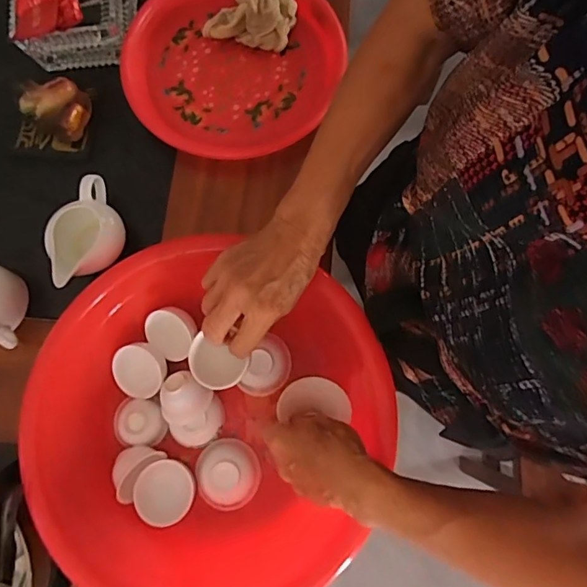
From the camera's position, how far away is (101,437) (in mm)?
488

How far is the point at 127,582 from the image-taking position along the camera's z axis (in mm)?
425

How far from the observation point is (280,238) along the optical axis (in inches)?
15.69

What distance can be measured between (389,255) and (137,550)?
329mm

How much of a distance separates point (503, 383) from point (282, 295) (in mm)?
169

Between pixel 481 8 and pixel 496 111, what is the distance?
3.22 inches

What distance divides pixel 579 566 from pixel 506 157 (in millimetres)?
242

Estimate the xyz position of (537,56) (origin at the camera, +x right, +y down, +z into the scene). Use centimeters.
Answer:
(11.3, -11.0, 22.0)

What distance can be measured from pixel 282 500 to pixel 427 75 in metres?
0.41

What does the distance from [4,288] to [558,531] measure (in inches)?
20.54

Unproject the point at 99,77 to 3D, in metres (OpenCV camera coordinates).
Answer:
(-0.239, -0.268, 0.592)

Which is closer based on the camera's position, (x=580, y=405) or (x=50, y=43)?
(x=580, y=405)

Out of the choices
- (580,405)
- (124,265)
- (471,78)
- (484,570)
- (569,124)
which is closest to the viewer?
(569,124)

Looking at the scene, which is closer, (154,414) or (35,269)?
(154,414)

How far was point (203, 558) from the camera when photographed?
17.90 inches

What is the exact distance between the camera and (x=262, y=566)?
0.44 m

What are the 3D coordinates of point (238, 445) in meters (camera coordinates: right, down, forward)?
(-0.053, 0.144, 0.502)

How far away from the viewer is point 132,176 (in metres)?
0.58

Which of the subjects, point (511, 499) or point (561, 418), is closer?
point (561, 418)

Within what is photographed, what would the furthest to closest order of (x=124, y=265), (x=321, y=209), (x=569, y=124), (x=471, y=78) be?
(x=124, y=265)
(x=321, y=209)
(x=471, y=78)
(x=569, y=124)

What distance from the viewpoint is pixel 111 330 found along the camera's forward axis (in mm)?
479

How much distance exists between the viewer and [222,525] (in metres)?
0.49

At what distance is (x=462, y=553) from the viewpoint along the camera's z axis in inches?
13.14
